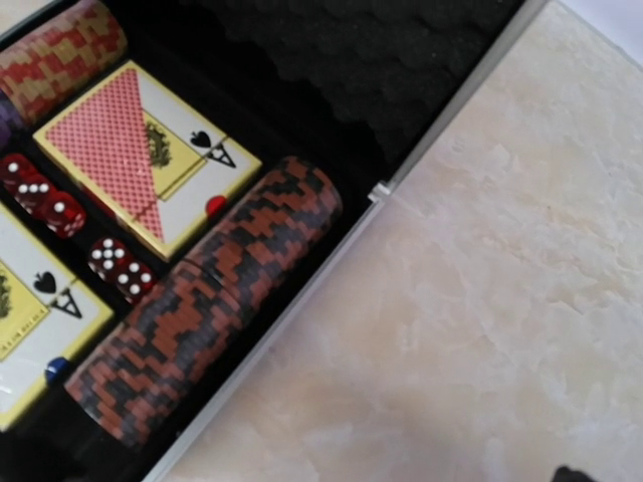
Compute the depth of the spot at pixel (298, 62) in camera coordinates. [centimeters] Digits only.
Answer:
22.5
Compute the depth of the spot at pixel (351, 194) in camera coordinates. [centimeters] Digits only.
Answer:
23.6
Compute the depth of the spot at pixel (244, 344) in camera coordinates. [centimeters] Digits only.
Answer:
20.3
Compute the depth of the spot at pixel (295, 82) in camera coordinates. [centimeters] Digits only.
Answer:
23.7
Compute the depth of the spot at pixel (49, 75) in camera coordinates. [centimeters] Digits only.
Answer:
21.8
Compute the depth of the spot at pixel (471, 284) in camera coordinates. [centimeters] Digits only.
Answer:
27.4
